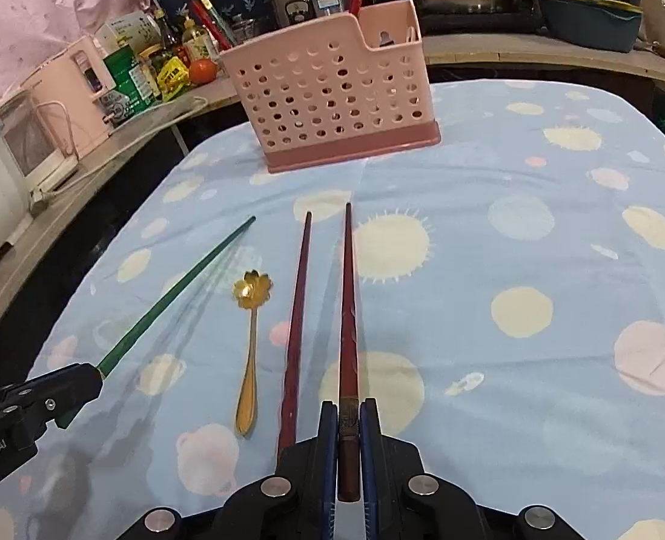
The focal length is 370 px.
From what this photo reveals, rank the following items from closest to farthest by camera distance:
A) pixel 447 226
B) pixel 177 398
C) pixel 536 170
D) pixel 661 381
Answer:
pixel 661 381 < pixel 177 398 < pixel 447 226 < pixel 536 170

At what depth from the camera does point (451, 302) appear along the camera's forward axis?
20.3cm

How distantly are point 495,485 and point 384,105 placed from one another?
1.042 feet

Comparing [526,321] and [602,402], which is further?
[526,321]

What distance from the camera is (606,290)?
173 mm

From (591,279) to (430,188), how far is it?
0.145 m

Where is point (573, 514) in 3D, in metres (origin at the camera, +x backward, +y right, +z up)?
(-0.104, 0.098, -0.096)

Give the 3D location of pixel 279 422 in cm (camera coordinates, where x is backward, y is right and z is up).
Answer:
(-18.1, -2.8, -7.8)

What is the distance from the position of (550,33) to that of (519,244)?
71.3cm

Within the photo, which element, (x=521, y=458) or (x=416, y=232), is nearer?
(x=521, y=458)

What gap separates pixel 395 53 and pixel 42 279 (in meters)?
0.641

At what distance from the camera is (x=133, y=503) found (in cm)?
16.4

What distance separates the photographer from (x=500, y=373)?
0.537ft

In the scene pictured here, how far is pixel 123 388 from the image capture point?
23.3 cm

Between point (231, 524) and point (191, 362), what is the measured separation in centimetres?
18.9

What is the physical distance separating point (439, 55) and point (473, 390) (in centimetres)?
55.4

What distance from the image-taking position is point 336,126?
349 mm

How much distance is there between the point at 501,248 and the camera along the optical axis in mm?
220

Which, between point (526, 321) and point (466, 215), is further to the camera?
point (466, 215)

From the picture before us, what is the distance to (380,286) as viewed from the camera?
0.750 ft

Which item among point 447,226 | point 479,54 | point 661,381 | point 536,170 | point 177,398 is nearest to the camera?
point 661,381

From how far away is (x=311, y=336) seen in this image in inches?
8.53

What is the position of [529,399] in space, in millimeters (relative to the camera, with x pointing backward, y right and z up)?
(-149, 91, -58)
